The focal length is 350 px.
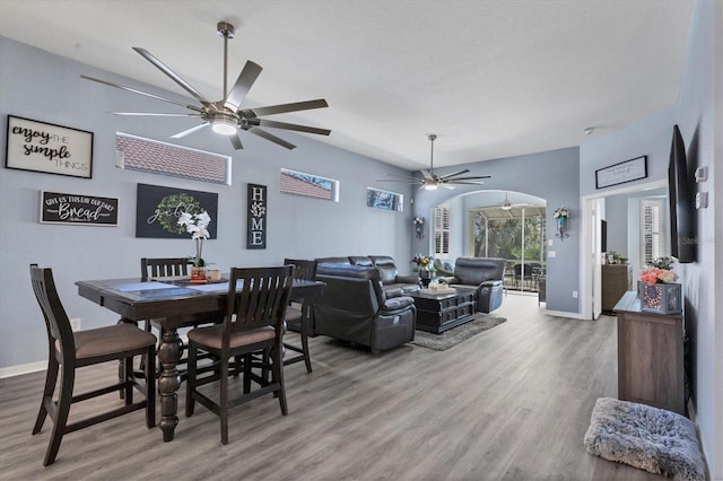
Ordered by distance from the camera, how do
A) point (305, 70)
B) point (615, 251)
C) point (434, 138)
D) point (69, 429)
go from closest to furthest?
point (69, 429) → point (305, 70) → point (434, 138) → point (615, 251)

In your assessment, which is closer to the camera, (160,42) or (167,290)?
(167,290)

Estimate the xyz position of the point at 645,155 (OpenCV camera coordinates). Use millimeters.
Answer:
(3969, -1191, 4895)

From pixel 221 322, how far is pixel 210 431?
37.1 inches

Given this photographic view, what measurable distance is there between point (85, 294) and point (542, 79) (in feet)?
15.3

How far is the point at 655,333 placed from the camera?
8.65 feet

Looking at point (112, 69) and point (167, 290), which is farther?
point (112, 69)

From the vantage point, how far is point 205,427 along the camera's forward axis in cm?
239

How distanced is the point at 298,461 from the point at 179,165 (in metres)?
3.76

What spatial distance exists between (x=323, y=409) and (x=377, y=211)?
5452mm

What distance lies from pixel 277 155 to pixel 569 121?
14.3 ft

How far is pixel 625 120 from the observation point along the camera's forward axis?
497 centimetres

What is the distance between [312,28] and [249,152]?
2.60 metres

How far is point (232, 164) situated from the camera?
4.94 meters

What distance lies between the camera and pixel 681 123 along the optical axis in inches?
146

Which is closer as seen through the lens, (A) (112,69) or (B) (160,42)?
(B) (160,42)

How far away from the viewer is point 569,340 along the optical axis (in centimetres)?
473

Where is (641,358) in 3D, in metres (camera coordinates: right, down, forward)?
(2.14, 0.90, 2.68)

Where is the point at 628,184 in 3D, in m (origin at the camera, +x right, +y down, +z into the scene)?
(3.90, -0.82, 5.12)

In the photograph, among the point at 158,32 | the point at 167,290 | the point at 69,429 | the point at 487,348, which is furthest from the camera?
the point at 487,348

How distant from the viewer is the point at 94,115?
3715 millimetres

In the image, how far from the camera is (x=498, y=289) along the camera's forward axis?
661 cm

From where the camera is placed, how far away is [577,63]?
3416mm
